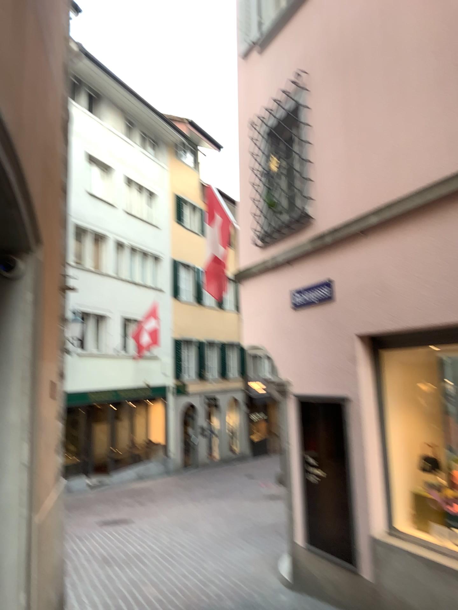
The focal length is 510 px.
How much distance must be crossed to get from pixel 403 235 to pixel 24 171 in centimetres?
293

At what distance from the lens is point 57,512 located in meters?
4.03

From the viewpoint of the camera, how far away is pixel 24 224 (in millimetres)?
2986

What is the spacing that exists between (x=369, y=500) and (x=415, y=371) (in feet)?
4.10

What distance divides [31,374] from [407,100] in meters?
3.56

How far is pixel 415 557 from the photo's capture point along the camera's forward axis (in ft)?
13.4

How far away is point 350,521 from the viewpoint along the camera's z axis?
4.78 metres

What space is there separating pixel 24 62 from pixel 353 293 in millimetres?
3298

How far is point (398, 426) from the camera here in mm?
4781

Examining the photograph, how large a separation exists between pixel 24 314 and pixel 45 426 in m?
0.87

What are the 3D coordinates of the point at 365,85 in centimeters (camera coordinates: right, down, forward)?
(125, -201, 470)

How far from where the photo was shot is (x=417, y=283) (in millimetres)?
4039

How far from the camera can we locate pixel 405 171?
4168mm

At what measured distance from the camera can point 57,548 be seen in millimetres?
3961

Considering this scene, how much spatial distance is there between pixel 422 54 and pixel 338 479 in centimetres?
384

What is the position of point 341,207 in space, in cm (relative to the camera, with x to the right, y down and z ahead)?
(108, -93, 494)

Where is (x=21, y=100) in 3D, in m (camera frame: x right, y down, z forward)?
(-1.06, -1.04, 2.60)

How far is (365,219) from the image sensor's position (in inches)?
179
